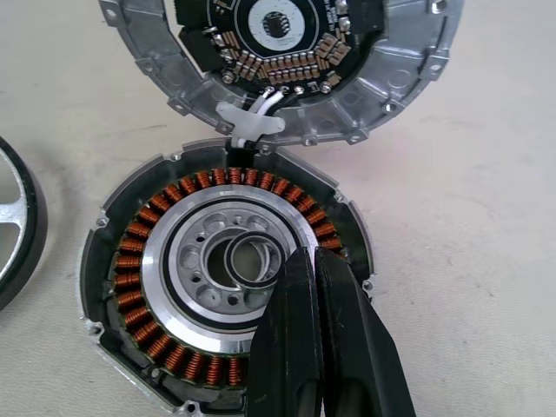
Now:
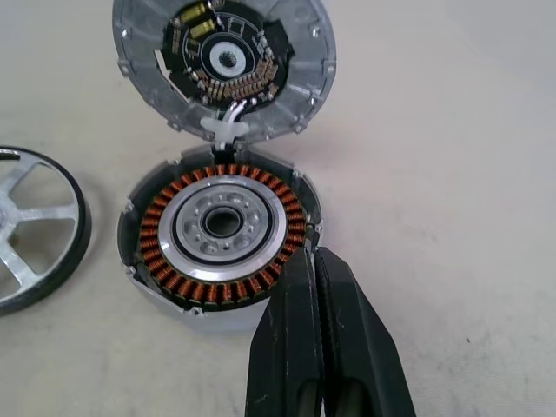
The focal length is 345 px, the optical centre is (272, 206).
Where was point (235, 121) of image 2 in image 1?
[267, 114]
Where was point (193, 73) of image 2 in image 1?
[217, 35]
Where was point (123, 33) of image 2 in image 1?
out of view
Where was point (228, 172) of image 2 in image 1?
[244, 181]
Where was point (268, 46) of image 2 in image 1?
[345, 15]
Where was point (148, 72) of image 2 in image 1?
[149, 24]
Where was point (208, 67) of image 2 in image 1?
[242, 31]
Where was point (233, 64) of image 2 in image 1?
[282, 34]
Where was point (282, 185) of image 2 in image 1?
[317, 209]
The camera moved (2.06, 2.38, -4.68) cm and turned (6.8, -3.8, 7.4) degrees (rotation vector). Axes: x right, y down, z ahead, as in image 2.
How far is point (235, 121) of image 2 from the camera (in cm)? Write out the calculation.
Match in image 1: (267, 114)
Lens distortion: small
With the camera's turn undone = (267, 114) rotated by (-6.8, 3.8, -7.4) degrees = (281, 157)
Parallax in x = 281 - 235 = 46 px
Pixels from centre = 281 - 272 = 9 px
Depth = (focal length * move right - pixels from centre * move ahead) / parallax = (345 * 2.06 - 9 * (-4.68)) / 46 = (710.7 - (-42.12)) / 46 = 752.82 / 46 = 16.4 cm
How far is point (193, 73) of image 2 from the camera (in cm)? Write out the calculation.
Match in image 1: (217, 35)
Lens distortion: small
With the camera's turn undone = (217, 35) rotated by (-6.8, 3.8, -7.4) degrees = (225, 91)
Parallax in x = 225 - 193 = 32 px
Pixels from centre = 225 - 272 = -47 px
Depth = (focal length * move right - pixels from centre * move ahead) / parallax = (345 * 2.06 - (-47) * (-4.68)) / 32 = (710.7 - 219.96) / 32 = 490.74 / 32 = 15.3 cm
